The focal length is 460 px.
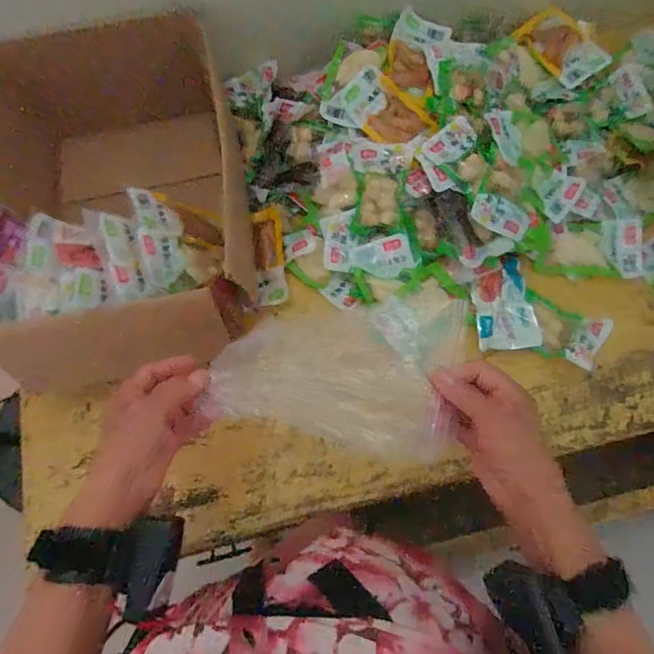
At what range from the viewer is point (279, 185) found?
63.1 cm

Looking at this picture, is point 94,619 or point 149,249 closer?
point 94,619

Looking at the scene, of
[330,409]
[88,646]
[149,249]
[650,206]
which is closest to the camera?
[88,646]

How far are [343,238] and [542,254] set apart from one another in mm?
276

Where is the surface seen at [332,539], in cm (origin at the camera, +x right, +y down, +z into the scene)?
(0.5, 21.1, 45.2)

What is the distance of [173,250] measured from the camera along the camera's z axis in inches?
21.59

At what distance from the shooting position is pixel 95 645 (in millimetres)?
331

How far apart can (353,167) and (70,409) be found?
0.488 metres

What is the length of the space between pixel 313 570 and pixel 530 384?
0.371 m

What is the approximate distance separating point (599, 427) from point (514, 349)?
144mm

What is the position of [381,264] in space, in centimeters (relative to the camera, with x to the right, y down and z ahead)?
(7.4, -8.4, 61.2)

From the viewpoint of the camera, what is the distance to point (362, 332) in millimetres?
610

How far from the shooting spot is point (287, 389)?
0.594 metres

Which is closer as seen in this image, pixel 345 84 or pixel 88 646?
pixel 88 646

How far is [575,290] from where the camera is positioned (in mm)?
633

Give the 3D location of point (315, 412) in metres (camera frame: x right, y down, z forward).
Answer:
(-0.015, 0.109, 0.583)

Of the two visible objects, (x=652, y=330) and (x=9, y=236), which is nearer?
(x=9, y=236)

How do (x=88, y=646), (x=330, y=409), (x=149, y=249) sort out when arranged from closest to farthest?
(x=88, y=646) < (x=149, y=249) < (x=330, y=409)

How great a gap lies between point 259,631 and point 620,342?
1.860ft

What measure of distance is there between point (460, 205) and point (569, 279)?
190 millimetres

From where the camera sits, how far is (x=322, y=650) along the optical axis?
0.280m

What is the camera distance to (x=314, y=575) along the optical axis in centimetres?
38.8

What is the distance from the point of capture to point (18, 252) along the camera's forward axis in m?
0.536
